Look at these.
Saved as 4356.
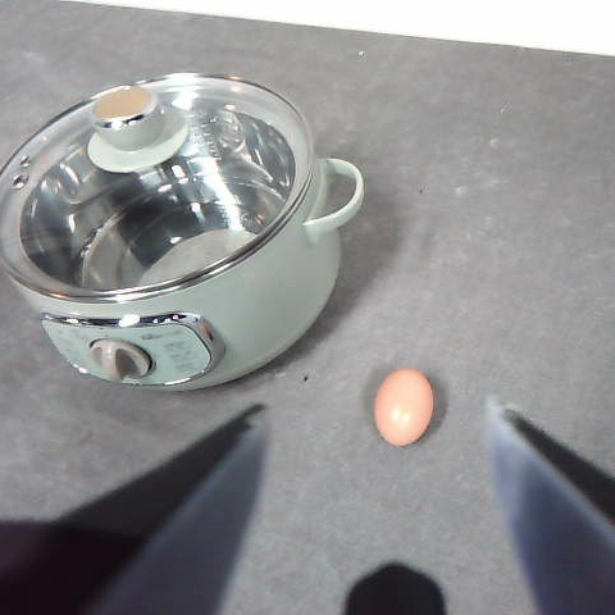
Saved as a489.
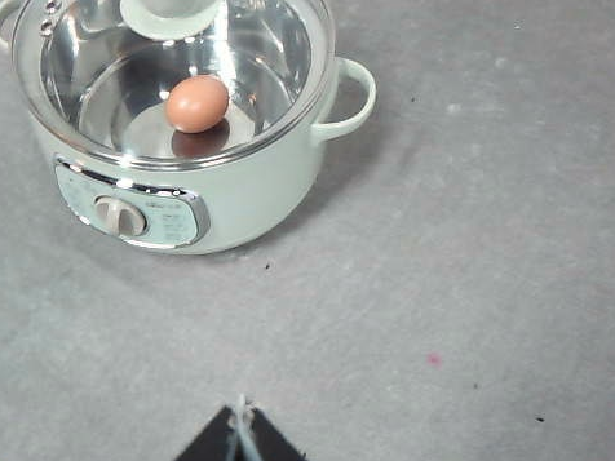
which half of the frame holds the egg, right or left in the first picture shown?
right
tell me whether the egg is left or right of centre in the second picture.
left
